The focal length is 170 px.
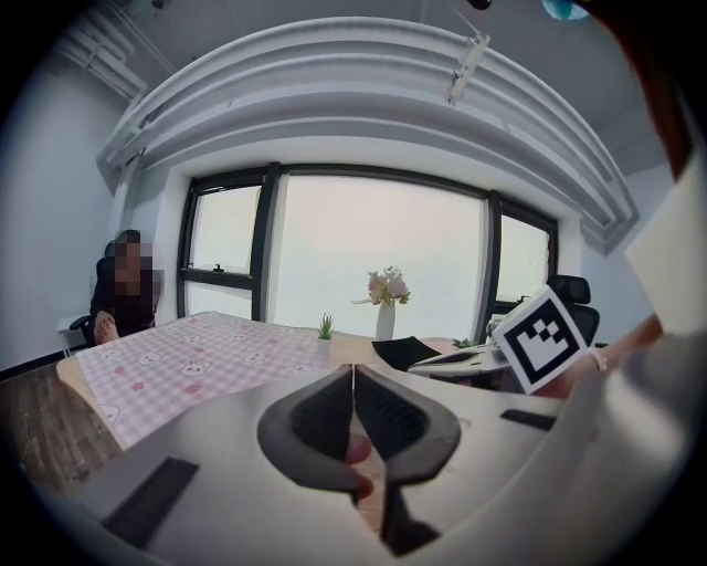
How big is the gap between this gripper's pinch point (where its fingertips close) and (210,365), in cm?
53.4

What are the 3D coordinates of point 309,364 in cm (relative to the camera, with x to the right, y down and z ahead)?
(-13.7, 26.0, 49.2)

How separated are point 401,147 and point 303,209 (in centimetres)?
77.5

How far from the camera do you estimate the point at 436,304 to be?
1145mm

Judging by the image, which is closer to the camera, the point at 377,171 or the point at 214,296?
the point at 377,171

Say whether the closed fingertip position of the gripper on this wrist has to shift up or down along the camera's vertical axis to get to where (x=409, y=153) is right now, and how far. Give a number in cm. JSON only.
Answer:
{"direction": "up", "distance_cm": 84.0}

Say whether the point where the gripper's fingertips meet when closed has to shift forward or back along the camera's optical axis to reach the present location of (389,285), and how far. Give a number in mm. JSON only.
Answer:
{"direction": "forward", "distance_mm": 492}

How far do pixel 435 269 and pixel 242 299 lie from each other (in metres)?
1.48

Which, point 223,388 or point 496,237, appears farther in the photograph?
point 496,237

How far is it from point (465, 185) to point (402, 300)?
1.11 meters

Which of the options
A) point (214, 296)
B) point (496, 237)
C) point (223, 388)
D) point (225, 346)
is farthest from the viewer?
point (214, 296)

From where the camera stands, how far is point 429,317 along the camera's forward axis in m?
1.15

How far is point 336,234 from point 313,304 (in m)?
0.52

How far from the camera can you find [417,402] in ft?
0.20

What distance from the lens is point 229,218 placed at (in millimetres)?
1150

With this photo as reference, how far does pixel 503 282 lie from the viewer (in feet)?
3.59

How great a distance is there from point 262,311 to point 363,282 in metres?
0.76

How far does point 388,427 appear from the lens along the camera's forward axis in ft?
0.23

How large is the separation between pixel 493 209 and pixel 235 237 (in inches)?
80.16

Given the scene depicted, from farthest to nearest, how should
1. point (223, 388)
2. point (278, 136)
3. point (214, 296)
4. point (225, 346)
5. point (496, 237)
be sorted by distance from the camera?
point (214, 296), point (496, 237), point (278, 136), point (225, 346), point (223, 388)

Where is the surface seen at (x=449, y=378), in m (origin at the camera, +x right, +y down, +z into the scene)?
(0.101, 0.101, 0.147)

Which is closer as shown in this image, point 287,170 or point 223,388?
point 223,388

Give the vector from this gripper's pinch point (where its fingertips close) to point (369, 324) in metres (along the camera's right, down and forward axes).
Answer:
(0.110, 0.247, 1.062)

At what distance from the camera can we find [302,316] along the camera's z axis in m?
1.19

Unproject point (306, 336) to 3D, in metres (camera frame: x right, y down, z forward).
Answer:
(-0.205, 0.238, 0.702)

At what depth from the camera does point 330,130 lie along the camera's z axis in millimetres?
756

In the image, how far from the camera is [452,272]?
3.698ft
